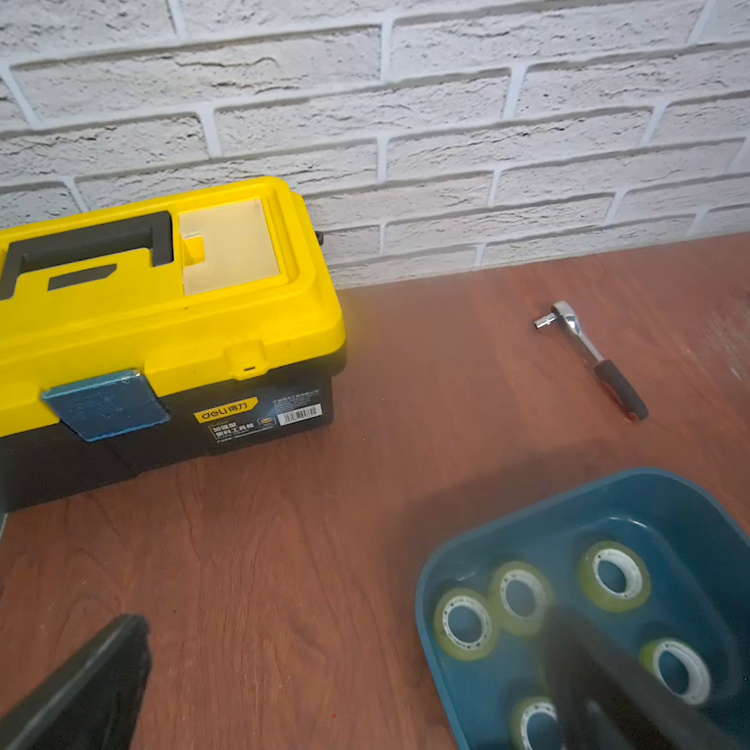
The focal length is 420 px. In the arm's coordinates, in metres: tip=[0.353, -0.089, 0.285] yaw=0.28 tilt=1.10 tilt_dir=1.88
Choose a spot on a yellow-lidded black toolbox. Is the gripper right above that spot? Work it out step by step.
Yellow-lidded black toolbox: at (39, 360)
Going straight down, the gripper lands at: (367, 688)
Offset right in the picture ≈ -0.211 m
Offset up in the picture ≈ 0.161 m
Picture right, in the arm's axes = (cos(yaw), sin(yaw)) = (cos(0.28), sin(0.28)) = (0.961, 0.276)
Picture up, in the arm's axes = (-sin(yaw), cos(yaw)) = (-0.276, 0.961)
Move = offset right × picture right + offset up × picture up = -0.211 × (0.961, 0.276) + 0.161 × (-0.276, 0.961) = (-0.247, 0.096) m
Target = tip + move = (0.353, -0.089) + (-0.247, 0.096) = (0.106, 0.007) m
Distance to move = √((-0.247)² + 0.096²) = 0.265 m
Lined up (within 0.02 m)? 0.265 ≥ 0.02, so no
